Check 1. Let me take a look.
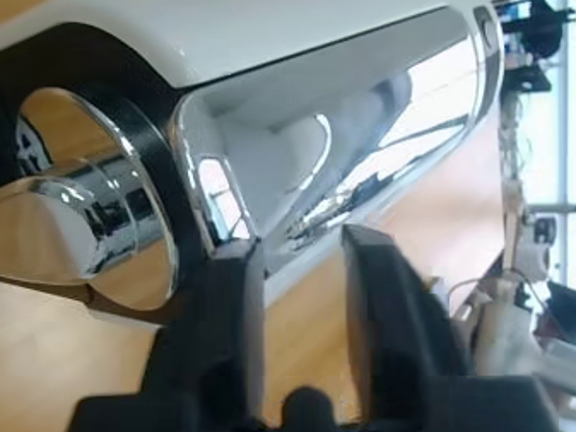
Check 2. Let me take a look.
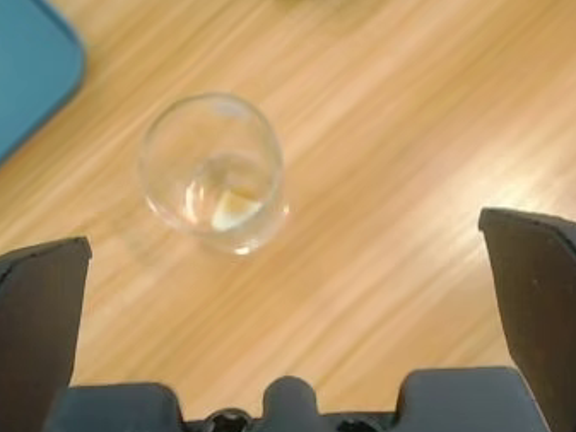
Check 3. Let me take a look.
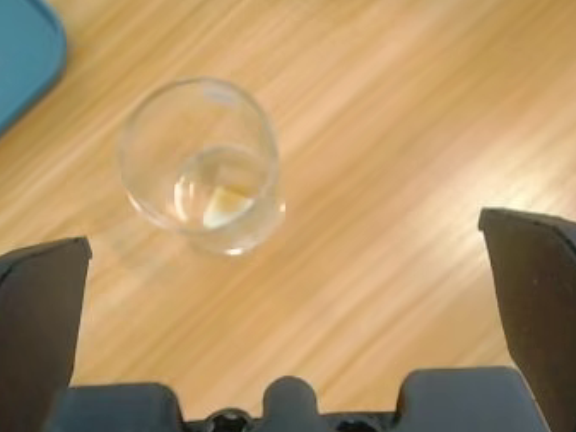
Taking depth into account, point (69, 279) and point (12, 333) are 22mm apart.
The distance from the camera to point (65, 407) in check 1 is 308mm.
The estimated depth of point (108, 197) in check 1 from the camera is 131mm.
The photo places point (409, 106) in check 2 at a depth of 334mm.
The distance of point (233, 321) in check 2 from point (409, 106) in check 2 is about 178mm.
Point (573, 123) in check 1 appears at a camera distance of 2310mm.
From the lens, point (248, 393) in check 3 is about 283mm away.
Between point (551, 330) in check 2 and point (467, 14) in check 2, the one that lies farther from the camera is point (467, 14) in check 2.
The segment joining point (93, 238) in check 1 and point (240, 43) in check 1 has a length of 62mm.
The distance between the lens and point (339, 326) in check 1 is 551mm.
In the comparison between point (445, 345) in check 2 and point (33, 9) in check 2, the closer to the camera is point (445, 345) in check 2.
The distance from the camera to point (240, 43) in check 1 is 136mm.
